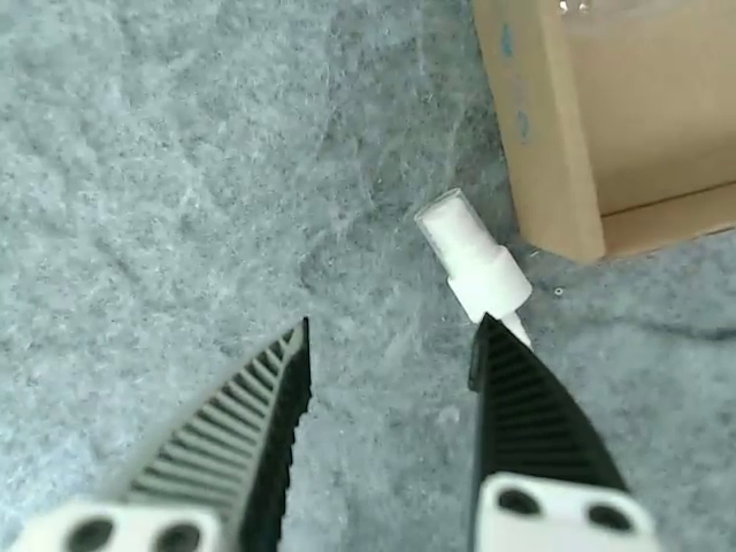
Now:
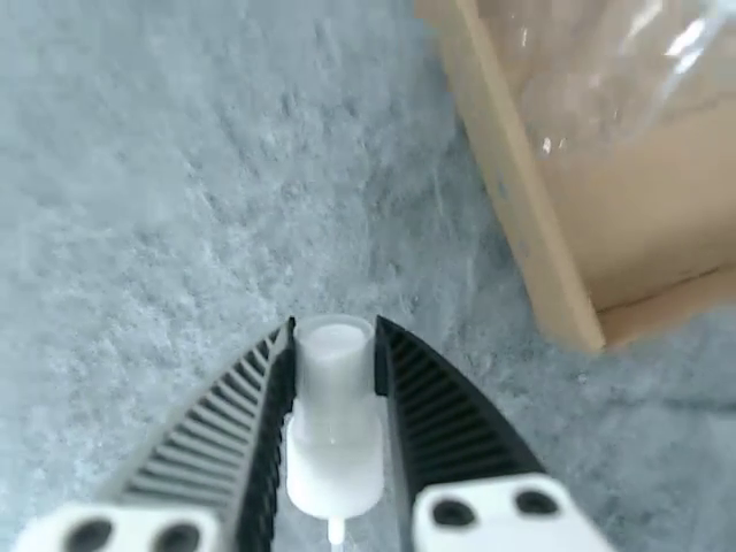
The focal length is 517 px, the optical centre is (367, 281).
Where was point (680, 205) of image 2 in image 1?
[700, 97]
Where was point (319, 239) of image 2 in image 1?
[264, 89]
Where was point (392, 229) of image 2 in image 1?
[359, 86]
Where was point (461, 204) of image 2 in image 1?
[448, 63]
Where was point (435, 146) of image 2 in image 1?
out of view
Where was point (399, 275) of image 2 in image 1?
[362, 149]
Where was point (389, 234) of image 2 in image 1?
[354, 92]
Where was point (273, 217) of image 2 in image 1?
[205, 52]
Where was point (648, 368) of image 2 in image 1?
[630, 284]
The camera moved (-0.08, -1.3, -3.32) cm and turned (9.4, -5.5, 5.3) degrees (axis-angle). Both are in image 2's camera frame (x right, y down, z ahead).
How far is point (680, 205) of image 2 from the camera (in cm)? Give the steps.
Match in image 1: (700, 97)
Lens distortion: small
Corrected for the turn = (700, 97) rotated by (-9.4, 5.5, -5.3) degrees = (740, 147)
Shift in x = 740 − 680 = 60 px
Pixels from centre = 740 − 367 = 373 px
Depth = (focal length × move right − pixels from centre × move ahead) / shift = (517 × (-0.08) − 373 × (-3.32)) / 60 = (-41.36 − (-1238.36)) / 60 = 1197 / 60 = 19.9 cm
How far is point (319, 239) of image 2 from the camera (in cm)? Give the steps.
Match in image 1: (264, 89)
Lens distortion: small
Corrected for the turn = (264, 89) rotated by (-9.4, 5.5, -5.3) degrees = (306, 190)
Shift in y = 190 − 239 = -49 px
Pixels from centre = 190 − 281 = -91 px
Depth = (focal length × move down − pixels from centre × move ahead) / shift = (517 × (-1.3) − (-91) × (-3.32)) / (-49) = (-672.1 − 302.12) / (-49) = -974.22 / (-49) = 19.9 cm
